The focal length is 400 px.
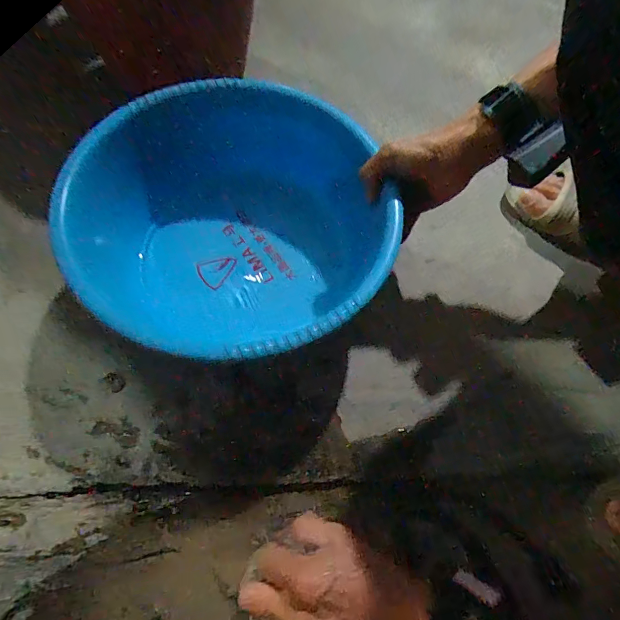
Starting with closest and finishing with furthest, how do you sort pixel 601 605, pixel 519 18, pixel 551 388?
pixel 601 605, pixel 551 388, pixel 519 18

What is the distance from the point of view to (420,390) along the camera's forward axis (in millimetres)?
446

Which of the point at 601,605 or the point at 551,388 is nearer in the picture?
the point at 601,605

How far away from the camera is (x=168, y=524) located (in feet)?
1.281

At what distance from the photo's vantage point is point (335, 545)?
1.098ft

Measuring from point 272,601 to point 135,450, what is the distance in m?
0.189

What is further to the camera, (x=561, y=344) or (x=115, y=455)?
(x=561, y=344)

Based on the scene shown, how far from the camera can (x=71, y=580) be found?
1.229 feet

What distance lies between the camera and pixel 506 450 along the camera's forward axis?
1.409 feet

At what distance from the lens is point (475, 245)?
52.9 cm

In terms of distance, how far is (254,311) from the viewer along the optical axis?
46.5 cm

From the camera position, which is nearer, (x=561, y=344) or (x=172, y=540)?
(x=172, y=540)

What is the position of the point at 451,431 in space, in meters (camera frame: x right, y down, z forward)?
(0.155, 0.134, 0.434)

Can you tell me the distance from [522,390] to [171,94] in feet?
1.687

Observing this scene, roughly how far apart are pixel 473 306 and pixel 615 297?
16.5 centimetres

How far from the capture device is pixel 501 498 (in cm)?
40.8

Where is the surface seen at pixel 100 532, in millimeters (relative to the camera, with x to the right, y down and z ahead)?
(-197, 209, 384)

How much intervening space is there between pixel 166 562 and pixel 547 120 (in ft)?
1.765

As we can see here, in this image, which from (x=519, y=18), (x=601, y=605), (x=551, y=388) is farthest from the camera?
(x=519, y=18)

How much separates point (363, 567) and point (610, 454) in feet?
0.981

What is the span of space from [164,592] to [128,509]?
3.22 inches

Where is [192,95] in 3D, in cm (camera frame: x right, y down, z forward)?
(-13.0, -23.9, 44.2)

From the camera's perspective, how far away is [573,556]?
0.372 m
